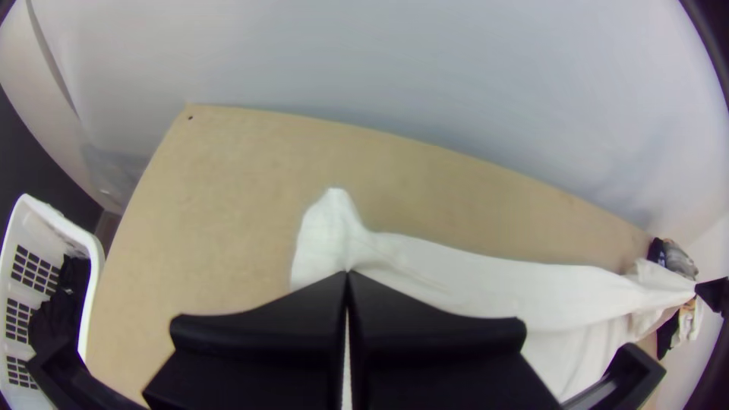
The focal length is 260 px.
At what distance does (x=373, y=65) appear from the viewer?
248mm

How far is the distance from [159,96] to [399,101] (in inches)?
13.62

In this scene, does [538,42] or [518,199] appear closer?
[538,42]

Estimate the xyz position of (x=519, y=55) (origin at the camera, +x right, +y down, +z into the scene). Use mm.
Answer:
(182, -163, 195)

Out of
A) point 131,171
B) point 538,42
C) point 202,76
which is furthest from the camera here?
point 131,171

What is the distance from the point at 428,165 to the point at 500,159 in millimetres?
138

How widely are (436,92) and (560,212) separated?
0.858 feet

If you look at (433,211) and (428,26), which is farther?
(433,211)

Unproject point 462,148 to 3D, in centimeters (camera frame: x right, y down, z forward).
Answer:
(16.2, -8.6, 33.1)

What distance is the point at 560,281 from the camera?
237 mm

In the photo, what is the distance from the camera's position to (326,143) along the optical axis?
11.56 inches

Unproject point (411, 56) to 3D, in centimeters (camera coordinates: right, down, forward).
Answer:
(6.7, -15.8, 23.1)

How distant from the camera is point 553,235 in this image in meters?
0.277

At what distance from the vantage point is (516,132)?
11.30 inches

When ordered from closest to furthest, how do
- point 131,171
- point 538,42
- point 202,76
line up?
point 538,42 → point 202,76 → point 131,171

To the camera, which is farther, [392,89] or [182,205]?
[392,89]

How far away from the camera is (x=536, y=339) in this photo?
0.680ft

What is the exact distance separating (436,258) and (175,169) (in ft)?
0.994

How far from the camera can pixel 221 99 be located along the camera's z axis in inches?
11.80

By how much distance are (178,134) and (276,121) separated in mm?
135

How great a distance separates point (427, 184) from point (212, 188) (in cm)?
23.6

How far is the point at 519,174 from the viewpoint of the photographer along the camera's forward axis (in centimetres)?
31.5

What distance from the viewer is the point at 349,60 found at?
0.805ft
